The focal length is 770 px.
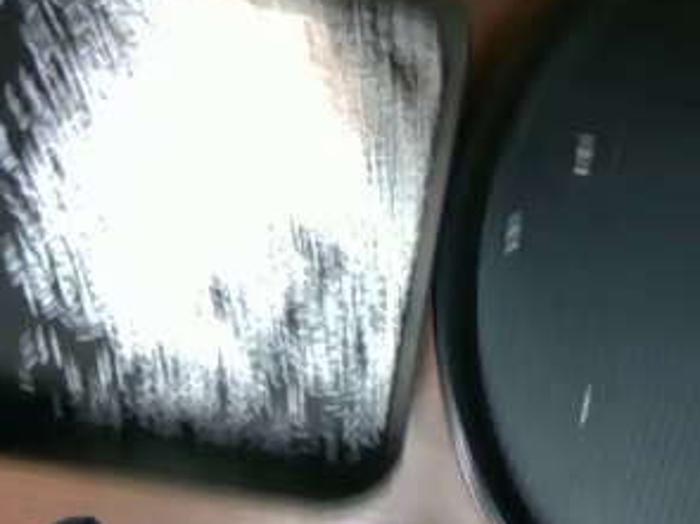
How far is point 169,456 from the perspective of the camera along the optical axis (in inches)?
11.67

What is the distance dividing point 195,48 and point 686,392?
0.228m

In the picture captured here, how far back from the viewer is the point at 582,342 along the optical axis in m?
0.286

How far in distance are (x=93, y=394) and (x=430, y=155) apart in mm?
158

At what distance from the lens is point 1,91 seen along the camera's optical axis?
312mm

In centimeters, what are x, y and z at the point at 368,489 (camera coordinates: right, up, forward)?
(0.8, -8.9, 30.2)

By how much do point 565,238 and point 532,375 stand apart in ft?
0.178

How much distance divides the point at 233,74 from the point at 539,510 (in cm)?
20.3

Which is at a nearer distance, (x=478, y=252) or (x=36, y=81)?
(x=478, y=252)

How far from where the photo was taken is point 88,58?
30.7 cm

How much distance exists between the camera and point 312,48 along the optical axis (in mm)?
295

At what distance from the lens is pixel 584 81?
11.11 inches

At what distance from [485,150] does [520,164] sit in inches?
0.63

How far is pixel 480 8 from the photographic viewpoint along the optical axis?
0.290 meters

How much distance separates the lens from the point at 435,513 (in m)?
0.298

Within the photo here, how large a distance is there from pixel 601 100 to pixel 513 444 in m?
0.136

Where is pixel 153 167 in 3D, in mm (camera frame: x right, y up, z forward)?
(-72, 35, 305)

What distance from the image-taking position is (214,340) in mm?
305

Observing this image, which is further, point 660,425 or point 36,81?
point 36,81

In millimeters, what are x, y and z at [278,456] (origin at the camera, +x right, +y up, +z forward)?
(-26, -74, 300)

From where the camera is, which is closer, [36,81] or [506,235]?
[506,235]
